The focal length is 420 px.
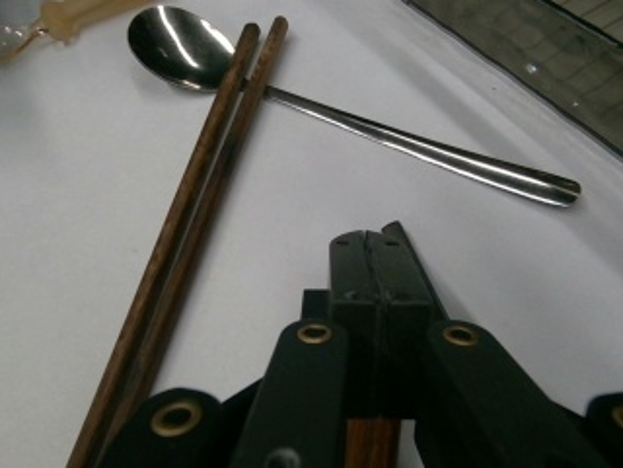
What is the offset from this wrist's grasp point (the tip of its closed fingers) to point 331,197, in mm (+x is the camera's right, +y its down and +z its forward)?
(-5, -18, 29)

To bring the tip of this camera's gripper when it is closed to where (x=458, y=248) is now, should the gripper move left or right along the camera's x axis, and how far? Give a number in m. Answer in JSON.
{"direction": "right", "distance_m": 0.032}

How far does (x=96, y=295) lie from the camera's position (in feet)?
0.451

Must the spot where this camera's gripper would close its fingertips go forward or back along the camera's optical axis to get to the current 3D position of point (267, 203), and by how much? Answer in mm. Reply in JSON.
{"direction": "forward", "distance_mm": 32}

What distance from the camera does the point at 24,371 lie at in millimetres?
128

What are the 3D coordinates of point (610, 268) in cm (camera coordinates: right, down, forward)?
(8.2, 0.9, 11.3)

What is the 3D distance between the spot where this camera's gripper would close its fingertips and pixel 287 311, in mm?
26

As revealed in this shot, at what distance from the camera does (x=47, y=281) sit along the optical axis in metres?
0.144

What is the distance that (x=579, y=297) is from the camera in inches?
4.35

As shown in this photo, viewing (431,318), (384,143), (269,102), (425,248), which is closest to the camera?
(431,318)

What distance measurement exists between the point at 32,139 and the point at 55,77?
0.040 m

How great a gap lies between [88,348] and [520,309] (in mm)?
125

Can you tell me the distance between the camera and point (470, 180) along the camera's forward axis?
13.5 centimetres

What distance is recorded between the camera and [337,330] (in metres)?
0.068

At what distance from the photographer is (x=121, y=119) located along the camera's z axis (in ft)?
0.591

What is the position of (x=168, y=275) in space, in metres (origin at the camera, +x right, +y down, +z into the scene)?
(-0.044, 0.013, 0.132)

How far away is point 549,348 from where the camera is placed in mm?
106

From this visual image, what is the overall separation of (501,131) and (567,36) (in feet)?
0.107

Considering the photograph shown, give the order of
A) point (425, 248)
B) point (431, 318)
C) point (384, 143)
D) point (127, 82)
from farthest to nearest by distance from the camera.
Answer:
point (127, 82)
point (384, 143)
point (425, 248)
point (431, 318)

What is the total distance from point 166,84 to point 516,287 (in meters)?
0.161

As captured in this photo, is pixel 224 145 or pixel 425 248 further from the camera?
pixel 224 145

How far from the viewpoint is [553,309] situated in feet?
0.361

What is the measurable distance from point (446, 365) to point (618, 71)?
0.107 meters

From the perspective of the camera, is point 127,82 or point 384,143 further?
point 127,82

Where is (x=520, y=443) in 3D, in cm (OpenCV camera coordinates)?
(2.3, 2.3, 4.6)

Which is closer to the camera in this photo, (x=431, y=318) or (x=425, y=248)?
(x=431, y=318)

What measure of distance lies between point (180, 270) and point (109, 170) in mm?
63
